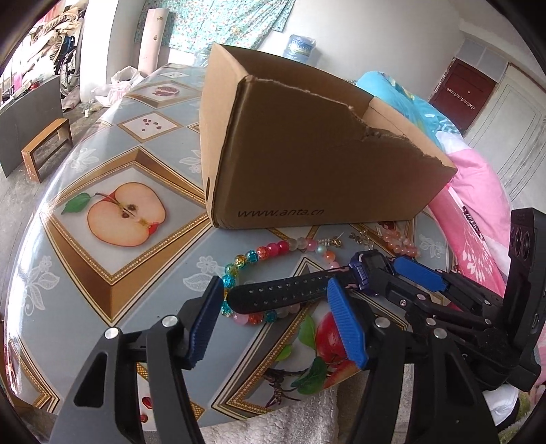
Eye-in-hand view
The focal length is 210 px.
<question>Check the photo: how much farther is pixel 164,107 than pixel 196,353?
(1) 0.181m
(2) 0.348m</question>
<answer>(1)</answer>
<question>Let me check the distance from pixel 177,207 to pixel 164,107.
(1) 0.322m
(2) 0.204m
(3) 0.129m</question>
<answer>(2)</answer>
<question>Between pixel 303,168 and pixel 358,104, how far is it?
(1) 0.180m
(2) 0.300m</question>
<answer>(2)</answer>
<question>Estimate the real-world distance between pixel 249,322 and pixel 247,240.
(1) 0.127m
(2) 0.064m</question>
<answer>(2)</answer>
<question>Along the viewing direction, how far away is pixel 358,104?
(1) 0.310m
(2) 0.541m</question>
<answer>(1)</answer>
